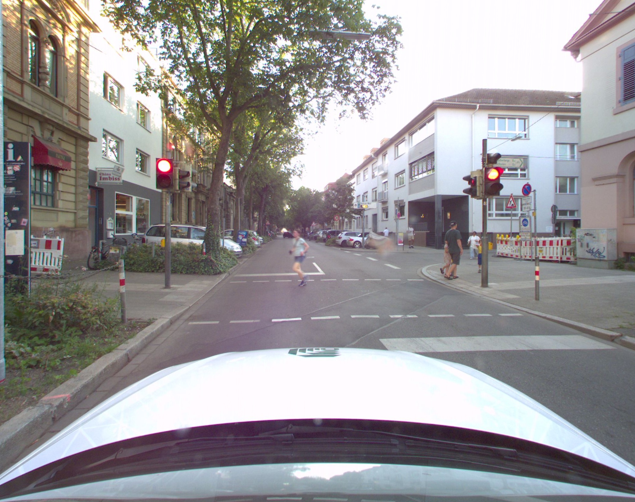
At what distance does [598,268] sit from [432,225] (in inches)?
703

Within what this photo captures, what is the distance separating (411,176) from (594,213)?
16.9 metres

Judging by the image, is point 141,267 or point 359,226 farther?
point 359,226

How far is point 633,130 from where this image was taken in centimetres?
1033

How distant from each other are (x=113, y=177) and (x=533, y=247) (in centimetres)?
1953

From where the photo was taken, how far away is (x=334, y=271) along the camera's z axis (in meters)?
11.0

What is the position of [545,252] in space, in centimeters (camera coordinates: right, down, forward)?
(1031, 5, 1441)

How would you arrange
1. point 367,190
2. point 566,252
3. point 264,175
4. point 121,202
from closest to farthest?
point 566,252, point 121,202, point 264,175, point 367,190

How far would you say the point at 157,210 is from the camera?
20558 mm

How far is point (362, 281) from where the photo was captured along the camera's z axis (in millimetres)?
9220

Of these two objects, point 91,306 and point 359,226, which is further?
point 359,226

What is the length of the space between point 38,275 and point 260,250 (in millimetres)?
20838

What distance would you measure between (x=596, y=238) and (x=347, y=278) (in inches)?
366

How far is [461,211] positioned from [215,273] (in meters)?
20.8

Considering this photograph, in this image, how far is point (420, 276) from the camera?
34.1 ft

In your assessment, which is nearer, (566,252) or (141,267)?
(141,267)

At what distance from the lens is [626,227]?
36.2ft

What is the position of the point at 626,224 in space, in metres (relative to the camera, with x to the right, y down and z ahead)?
(10.67, -0.92, 11.00)

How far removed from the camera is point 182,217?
25130 mm

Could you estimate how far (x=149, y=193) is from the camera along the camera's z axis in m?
19.2

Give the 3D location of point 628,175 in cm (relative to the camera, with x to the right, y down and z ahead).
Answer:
(1073, -261, 1087)

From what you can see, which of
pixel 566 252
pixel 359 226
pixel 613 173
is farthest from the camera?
pixel 359 226

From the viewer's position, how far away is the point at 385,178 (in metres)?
34.6
